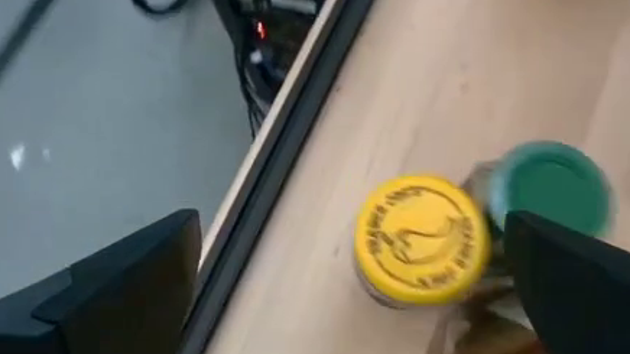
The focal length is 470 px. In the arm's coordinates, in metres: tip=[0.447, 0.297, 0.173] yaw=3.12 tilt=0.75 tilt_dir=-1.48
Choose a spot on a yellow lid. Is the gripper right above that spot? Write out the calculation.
Yellow lid: at (421, 227)
Going straight down, the gripper lands at: (359, 275)
Offset right in the image ≈ 0.023 m
Offset up in the image ≈ 0.015 m
Image right, in the arm's axes = (cos(yaw), sin(yaw)) = (cos(3.12), sin(3.12)) = (-1.000, 0.022)
Image up, in the arm's axes = (-sin(yaw), cos(yaw)) = (-0.022, -1.000)
Move = offset right × image right + offset up × image up = 0.023 × (-1.000, 0.022) + 0.015 × (-0.022, -1.000) = (-0.023, -0.014) m
Target = tip + move = (0.447, 0.297) + (-0.023, -0.014) = (0.424, 0.283) m
Length of the move = √((-0.023)² + (-0.014)²) = 0.027 m
Lined up (within 0.02 m)? 0.027 ≥ 0.02, so no
